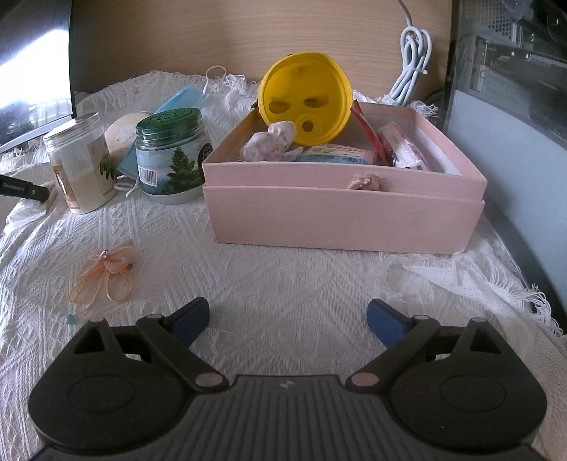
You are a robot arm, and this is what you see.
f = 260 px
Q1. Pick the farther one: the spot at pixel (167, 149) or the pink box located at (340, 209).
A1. spot at pixel (167, 149)

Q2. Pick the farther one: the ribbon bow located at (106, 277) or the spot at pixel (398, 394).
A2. ribbon bow located at (106, 277)

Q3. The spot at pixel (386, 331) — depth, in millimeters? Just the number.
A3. 107

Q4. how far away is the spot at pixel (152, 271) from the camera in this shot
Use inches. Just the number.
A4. 7.0

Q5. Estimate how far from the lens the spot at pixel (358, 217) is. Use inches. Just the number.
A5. 6.8

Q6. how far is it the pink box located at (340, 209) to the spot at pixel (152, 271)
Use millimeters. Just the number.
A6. 140

